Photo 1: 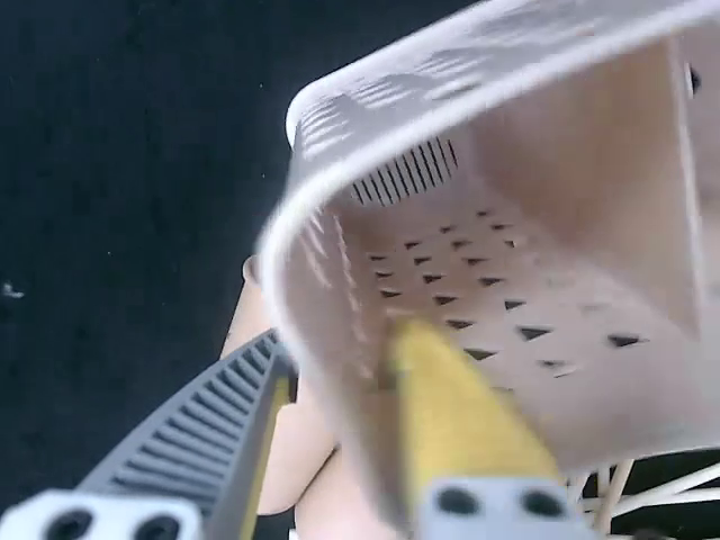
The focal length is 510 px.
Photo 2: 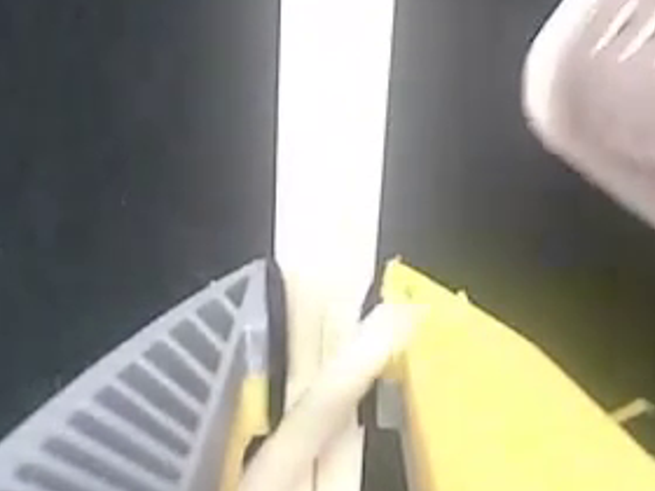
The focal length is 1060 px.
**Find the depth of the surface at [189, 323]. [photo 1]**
24.4 cm or so.

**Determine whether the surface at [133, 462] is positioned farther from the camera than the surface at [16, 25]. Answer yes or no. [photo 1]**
no

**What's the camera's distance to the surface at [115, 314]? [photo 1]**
Roughly 24.3 cm.

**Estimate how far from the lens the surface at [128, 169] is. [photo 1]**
Approximately 23.4 cm.

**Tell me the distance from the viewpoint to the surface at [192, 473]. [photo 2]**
It's roughly 10.1 cm from the lens.

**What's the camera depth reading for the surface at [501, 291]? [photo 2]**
The depth is 24.5 cm.

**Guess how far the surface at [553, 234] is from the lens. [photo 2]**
Its depth is about 24.3 cm.

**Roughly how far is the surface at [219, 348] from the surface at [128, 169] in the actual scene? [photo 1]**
Around 9.3 cm.

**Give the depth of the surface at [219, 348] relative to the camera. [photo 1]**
About 24.5 cm from the camera.

